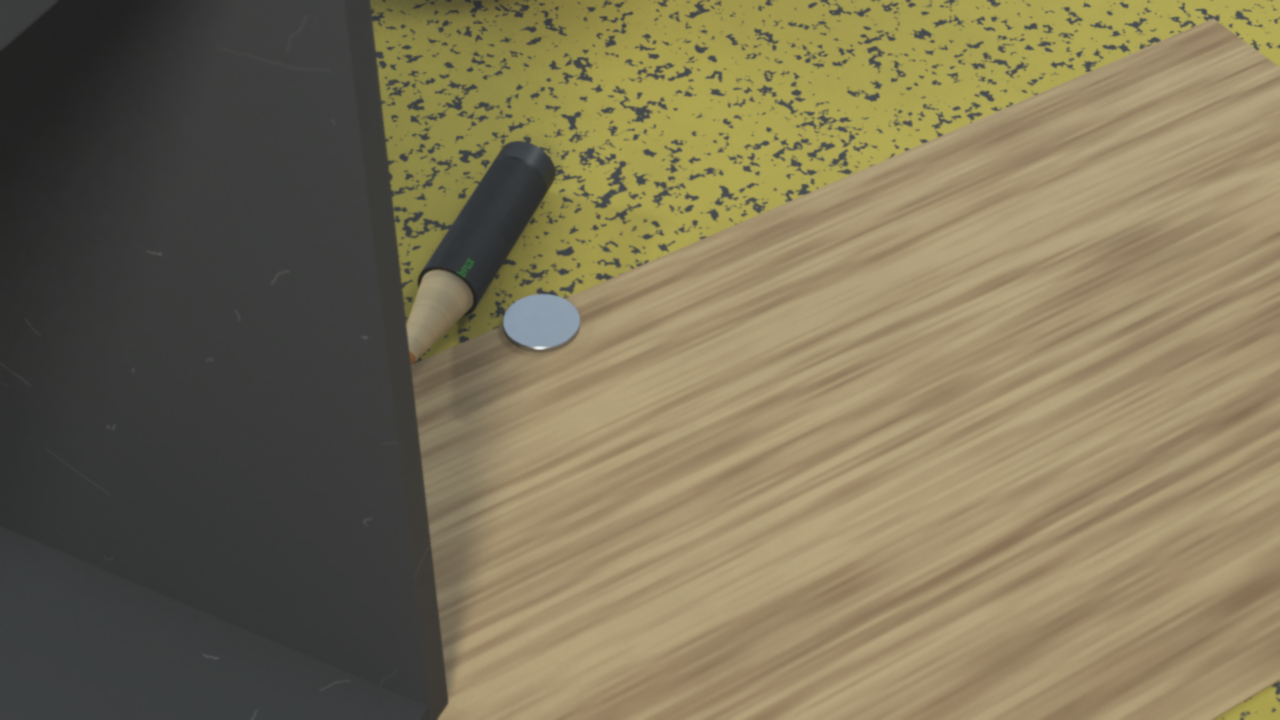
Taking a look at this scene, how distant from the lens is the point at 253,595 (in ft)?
1.69

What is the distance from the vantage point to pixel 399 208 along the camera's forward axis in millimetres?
648

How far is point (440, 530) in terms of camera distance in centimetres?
56.0

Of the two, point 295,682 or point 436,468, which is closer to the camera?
point 295,682

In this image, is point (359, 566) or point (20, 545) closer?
point (359, 566)

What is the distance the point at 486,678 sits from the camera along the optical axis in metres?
0.53

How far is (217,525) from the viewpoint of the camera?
502 millimetres

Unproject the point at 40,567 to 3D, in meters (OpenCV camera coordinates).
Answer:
(-0.148, 0.051, 0.542)

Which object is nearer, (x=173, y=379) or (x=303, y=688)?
(x=173, y=379)

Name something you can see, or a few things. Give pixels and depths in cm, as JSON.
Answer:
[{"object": "coin", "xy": [541, 323], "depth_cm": 61.0}]

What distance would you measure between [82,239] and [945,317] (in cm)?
25.8

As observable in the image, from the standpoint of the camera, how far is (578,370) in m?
0.60

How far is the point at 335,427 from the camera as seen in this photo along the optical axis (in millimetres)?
454

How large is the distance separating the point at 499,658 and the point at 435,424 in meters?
0.08

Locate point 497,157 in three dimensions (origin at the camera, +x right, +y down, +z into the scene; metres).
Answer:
(-0.042, -0.059, 0.640)

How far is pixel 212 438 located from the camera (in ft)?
1.57

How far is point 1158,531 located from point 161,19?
293 millimetres

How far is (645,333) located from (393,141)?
114mm
